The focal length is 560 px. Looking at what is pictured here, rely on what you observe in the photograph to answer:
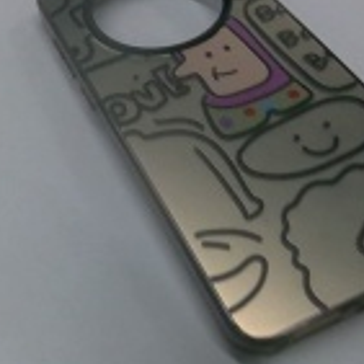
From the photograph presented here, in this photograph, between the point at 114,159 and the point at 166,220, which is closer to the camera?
the point at 166,220

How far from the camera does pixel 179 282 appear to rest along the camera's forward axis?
160mm

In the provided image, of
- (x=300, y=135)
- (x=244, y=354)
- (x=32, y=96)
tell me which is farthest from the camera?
(x=32, y=96)

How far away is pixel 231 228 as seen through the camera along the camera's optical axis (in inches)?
6.27

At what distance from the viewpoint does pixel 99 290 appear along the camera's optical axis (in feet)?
0.518

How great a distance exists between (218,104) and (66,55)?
6.0 cm

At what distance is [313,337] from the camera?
152 mm

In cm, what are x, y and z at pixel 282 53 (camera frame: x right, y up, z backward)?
(3.2, 4.3, -19.6)

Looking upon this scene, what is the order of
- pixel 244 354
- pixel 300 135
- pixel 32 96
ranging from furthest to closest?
pixel 32 96
pixel 300 135
pixel 244 354

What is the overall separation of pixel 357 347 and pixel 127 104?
98 millimetres

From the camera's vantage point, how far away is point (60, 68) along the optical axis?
0.209 meters

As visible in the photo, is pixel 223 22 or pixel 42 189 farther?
pixel 223 22

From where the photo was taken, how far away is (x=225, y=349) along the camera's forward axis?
14.9 centimetres

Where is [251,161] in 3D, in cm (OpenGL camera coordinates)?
(2.0, 0.6, -17.2)

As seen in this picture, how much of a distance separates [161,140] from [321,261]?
5.8 centimetres

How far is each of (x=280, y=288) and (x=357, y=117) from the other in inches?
2.44

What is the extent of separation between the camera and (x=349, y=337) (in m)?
0.152

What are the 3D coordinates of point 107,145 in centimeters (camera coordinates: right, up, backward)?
(-2.6, 1.2, -18.9)

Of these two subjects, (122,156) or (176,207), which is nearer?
(176,207)

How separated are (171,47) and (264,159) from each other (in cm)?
5.5

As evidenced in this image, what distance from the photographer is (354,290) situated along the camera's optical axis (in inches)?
5.91

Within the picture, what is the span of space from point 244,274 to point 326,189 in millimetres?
36

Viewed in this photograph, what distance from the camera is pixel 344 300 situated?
149 millimetres
